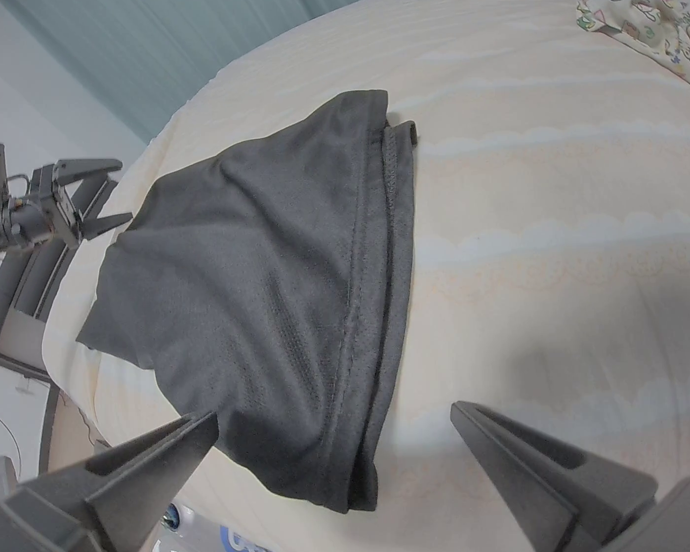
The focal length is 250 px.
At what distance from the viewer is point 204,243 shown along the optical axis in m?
0.157

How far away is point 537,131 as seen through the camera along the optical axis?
12.6 cm

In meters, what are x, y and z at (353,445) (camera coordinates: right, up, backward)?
(0.004, -0.062, -0.083)

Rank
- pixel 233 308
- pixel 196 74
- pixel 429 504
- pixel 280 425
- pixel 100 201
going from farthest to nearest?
pixel 100 201 → pixel 196 74 → pixel 233 308 → pixel 280 425 → pixel 429 504

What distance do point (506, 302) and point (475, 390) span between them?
3.6cm

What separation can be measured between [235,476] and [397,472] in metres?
0.080

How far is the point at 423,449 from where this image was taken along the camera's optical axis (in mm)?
78

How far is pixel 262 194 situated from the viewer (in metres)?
0.162

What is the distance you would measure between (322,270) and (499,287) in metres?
0.076

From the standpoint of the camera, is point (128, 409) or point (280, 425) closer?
point (280, 425)

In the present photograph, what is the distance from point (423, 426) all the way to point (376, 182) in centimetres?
11.2

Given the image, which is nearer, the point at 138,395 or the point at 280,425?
the point at 280,425

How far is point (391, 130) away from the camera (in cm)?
14.5

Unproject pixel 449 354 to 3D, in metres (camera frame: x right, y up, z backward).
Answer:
(0.040, -0.029, -0.091)

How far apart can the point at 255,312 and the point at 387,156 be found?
11.0cm

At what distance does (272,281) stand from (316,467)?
0.088 m

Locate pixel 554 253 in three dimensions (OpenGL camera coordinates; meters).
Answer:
(0.090, 0.010, -0.093)

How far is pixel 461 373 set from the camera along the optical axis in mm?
86

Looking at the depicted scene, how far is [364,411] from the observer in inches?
3.46

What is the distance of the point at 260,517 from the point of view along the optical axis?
0.086 m

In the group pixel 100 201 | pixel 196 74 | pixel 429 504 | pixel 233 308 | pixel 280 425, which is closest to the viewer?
pixel 429 504

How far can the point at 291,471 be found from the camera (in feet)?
0.285
